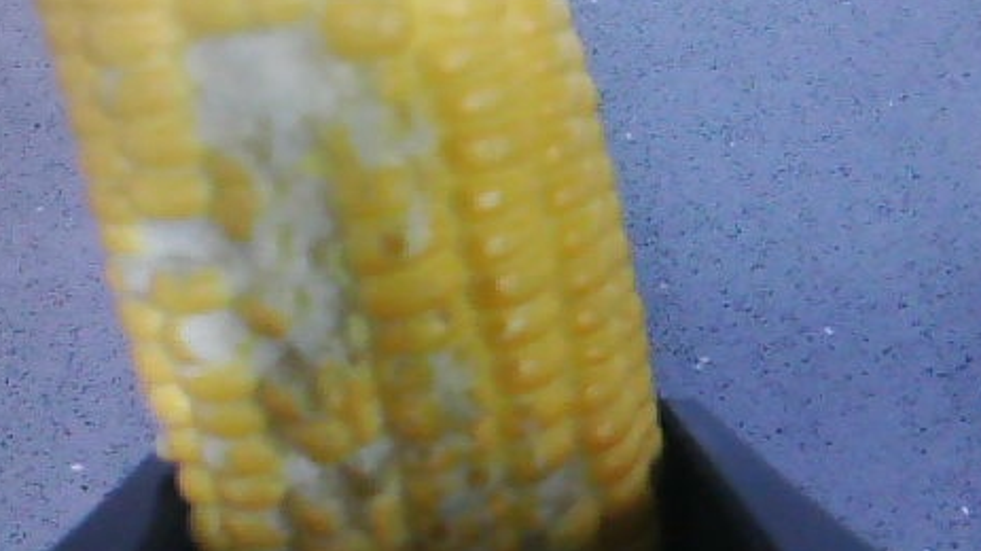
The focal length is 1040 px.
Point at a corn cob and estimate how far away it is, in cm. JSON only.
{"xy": [331, 100], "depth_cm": 8.6}
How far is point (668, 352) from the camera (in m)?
0.44
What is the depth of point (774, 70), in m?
0.52
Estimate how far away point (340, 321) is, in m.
0.09
